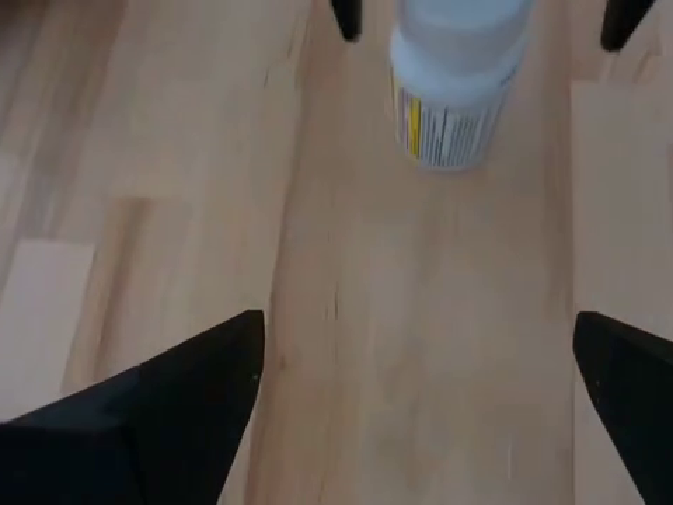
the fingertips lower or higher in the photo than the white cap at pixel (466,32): lower
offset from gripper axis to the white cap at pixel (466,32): 1.4 cm right and 7.3 cm up
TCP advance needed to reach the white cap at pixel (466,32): 5.9 cm
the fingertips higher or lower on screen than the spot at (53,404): higher
